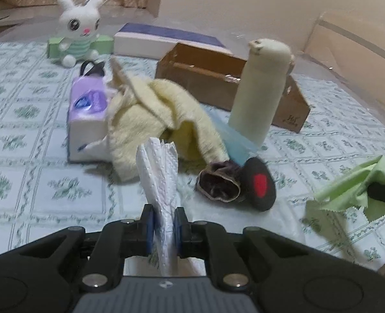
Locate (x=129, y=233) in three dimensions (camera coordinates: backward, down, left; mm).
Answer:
(-96, 33, 26)

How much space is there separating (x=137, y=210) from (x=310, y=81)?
0.981 metres

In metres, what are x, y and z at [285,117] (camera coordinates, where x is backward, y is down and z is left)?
(-0.483, -0.081, -0.200)

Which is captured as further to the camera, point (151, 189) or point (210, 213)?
point (210, 213)

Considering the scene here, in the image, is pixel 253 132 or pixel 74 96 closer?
pixel 74 96

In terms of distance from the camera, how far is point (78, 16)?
447 mm

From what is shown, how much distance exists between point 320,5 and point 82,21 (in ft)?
6.193

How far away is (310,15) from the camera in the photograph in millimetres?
1519

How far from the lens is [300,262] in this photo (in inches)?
2.62

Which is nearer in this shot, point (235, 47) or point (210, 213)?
point (210, 213)

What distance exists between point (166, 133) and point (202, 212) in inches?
4.24

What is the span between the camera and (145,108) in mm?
287

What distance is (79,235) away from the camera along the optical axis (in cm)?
8.5

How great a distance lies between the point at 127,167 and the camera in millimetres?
268

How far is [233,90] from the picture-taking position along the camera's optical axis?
0.465 meters

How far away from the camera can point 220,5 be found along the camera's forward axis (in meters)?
1.341

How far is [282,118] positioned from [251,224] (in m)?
0.290
